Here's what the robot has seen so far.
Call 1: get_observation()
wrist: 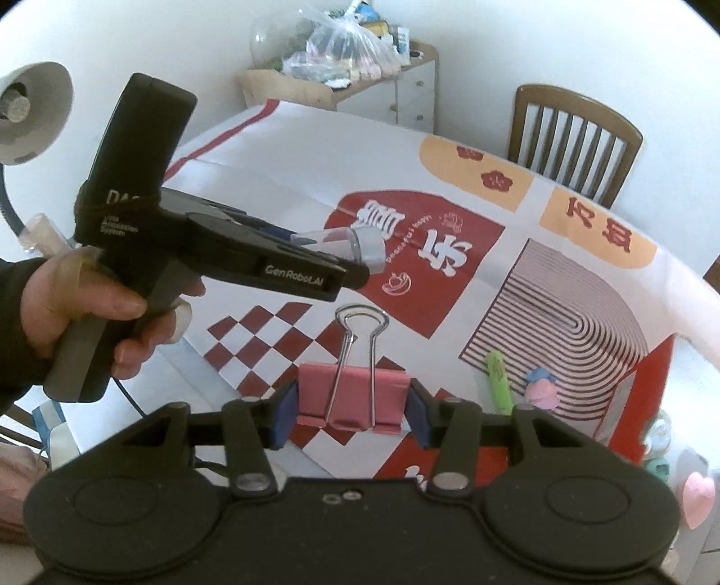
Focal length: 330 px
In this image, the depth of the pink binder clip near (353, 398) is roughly 12.0 centimetres.
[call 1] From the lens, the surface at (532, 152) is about 97.1 centimetres away.
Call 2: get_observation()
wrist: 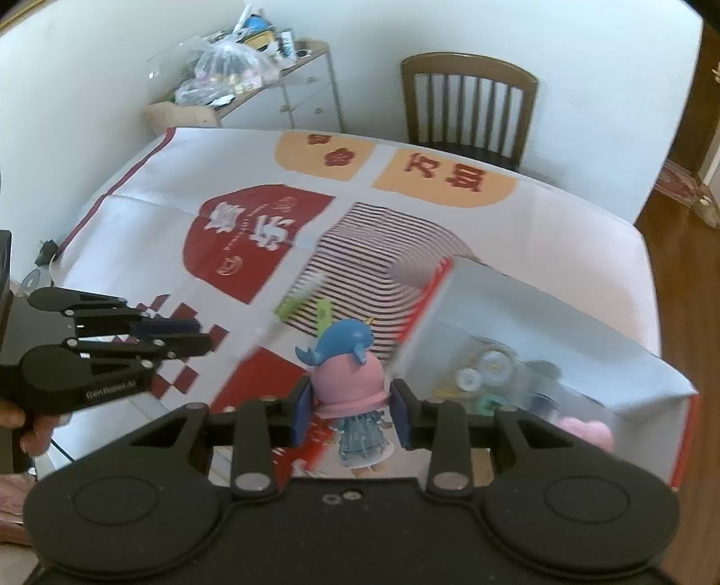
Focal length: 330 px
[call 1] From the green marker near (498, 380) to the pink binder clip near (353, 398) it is 23.2 centimetres.
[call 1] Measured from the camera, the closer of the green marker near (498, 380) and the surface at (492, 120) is the green marker near (498, 380).
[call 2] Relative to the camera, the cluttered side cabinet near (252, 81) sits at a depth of 79.5 centimetres.
